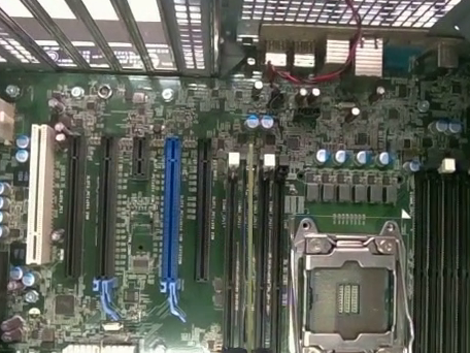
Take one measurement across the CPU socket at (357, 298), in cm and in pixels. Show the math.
Real span ≈ 7.8 cm
Opposite edges: (289, 298), (407, 298)
Apparent span = 407 - 289 = 118 px
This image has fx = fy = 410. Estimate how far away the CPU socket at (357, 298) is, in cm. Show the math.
Distance from the camera = focal length × real span / apparent span = 410 × 7.8 / 118 = 27.1 cm
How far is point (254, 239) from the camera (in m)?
0.263
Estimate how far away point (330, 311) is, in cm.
26.2
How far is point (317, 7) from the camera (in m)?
0.216
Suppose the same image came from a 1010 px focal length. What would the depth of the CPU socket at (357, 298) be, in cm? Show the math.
Distance from the camera = focal length × real span / apparent span = 1010 × 7.8 / 118 = 66.8 cm
